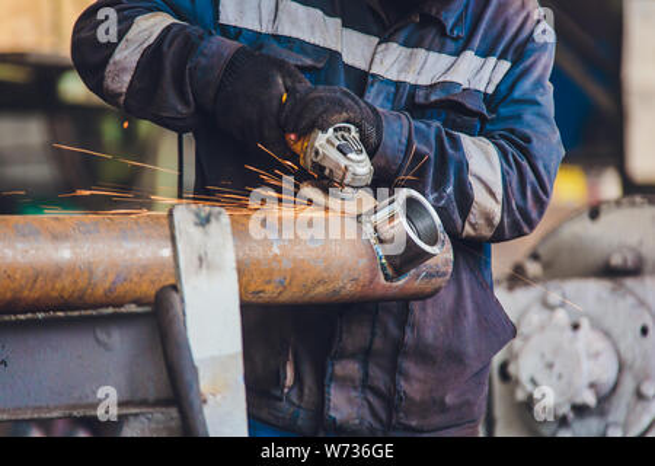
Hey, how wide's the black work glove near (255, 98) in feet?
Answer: The black work glove near (255, 98): about 0.4 feet.
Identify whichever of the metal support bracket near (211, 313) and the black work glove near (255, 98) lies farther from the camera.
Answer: The black work glove sits farther back.
